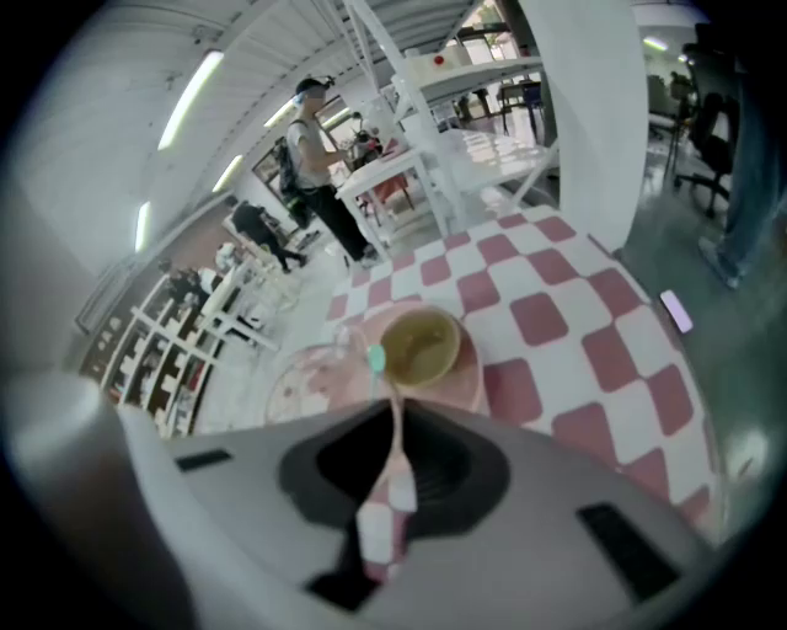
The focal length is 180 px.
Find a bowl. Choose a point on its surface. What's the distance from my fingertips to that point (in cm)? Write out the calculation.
Where the fingertips would meet: pixel (386, 394), depth ≈ 10.7 cm
Bowl: pixel (422, 342), depth ≈ 28.8 cm
Forward = object depth − fingertip depth = 28.8 − 10.7 = 18.1 cm
Right of the fingertips ≈ 4.6 cm
Down from the fingertips ≈ 0.2 cm
Distance = √(forward² + right² + down²) = √(18.1² + 4.6² + 0.2²) = 18.7 cm
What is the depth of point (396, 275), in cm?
43.3
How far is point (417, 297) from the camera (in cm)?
36.4
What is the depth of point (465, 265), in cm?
35.2
